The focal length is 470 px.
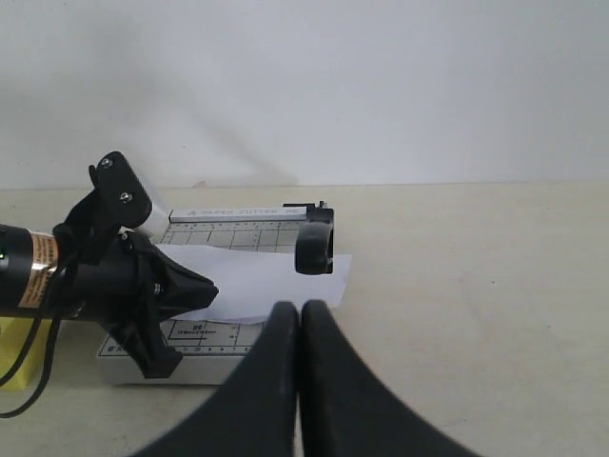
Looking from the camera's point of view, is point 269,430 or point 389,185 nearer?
point 269,430

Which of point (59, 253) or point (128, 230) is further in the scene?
point (128, 230)

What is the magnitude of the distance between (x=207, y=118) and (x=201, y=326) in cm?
34.3

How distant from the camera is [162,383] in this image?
0.403 metres

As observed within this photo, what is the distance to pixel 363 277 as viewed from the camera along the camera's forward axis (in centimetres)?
51.8

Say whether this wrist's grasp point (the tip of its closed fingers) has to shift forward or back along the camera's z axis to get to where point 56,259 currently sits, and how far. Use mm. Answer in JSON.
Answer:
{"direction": "forward", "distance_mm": 186}

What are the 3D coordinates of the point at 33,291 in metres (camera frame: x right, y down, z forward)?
(-0.165, 0.056, 0.295)

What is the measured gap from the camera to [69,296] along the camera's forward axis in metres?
0.310

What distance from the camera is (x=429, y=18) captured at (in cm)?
57.2

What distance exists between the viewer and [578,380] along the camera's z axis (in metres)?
0.392

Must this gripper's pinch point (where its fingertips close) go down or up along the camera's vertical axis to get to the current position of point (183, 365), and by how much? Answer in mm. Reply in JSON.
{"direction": "down", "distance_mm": 100}

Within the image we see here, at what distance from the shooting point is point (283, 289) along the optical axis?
17.74 inches

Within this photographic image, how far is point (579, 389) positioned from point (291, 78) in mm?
464

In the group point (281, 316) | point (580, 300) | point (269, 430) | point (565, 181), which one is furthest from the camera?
point (565, 181)

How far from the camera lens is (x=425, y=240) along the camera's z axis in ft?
1.873

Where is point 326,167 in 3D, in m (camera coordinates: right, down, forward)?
(0.040, -0.052, 0.693)

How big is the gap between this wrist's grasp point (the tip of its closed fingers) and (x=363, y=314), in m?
0.364

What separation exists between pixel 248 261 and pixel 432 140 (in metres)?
0.325

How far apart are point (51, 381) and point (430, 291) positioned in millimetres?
370

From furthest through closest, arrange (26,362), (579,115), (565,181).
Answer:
(565,181)
(579,115)
(26,362)

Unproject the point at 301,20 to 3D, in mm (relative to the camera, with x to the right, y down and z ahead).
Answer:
(2, -225, 586)

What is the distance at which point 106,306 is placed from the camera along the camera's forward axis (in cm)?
33.1

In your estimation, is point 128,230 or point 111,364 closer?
point 128,230

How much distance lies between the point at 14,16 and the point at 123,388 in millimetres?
503

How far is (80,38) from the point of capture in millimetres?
625

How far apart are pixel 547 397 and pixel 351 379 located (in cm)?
37.5

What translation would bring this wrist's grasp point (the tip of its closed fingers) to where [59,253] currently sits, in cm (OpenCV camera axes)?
(-15.7, -0.1, 18.9)
